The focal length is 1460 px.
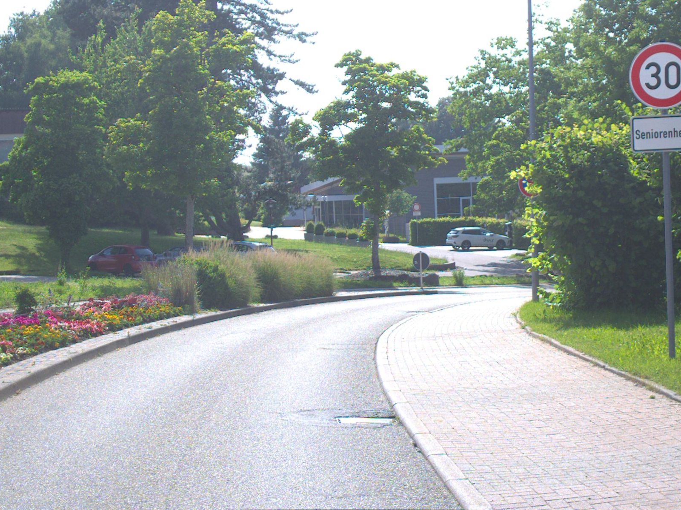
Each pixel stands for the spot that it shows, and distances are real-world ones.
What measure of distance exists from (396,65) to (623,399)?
4870cm

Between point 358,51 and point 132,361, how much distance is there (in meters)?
44.0

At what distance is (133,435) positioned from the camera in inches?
449

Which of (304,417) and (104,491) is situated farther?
(304,417)

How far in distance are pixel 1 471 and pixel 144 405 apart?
3.94 meters

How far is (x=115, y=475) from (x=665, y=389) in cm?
505

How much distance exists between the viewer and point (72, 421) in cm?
1222

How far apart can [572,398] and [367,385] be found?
2659mm

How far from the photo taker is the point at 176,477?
30.7 feet

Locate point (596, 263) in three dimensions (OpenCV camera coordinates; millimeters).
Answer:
(3887, 130, 22149)

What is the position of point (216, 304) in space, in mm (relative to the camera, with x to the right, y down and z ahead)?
(-2539, 995, 29772)

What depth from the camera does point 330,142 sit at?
5885 cm

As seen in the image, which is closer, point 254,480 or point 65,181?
point 254,480

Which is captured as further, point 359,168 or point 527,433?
point 359,168

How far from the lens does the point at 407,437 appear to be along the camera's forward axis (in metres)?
11.1

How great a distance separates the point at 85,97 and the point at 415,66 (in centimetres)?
1537

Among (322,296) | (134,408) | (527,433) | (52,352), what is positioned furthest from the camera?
(322,296)

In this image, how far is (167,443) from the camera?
10.8 metres

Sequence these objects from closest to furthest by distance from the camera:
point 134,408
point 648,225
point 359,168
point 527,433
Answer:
point 527,433 < point 134,408 < point 648,225 < point 359,168

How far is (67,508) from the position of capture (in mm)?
8246

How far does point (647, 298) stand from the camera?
22.4m

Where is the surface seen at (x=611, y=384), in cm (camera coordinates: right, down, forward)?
(249, 118, 1338)

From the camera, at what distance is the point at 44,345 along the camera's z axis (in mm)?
17368
